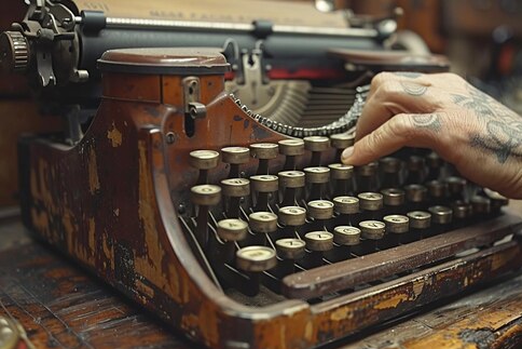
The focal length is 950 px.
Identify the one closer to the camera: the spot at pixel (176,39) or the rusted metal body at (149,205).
rusted metal body at (149,205)
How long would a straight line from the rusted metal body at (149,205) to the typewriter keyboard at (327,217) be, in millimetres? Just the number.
110
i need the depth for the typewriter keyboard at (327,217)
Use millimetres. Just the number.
588
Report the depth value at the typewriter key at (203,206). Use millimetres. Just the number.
553
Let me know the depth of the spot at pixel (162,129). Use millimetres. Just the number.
547
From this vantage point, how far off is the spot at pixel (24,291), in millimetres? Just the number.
622
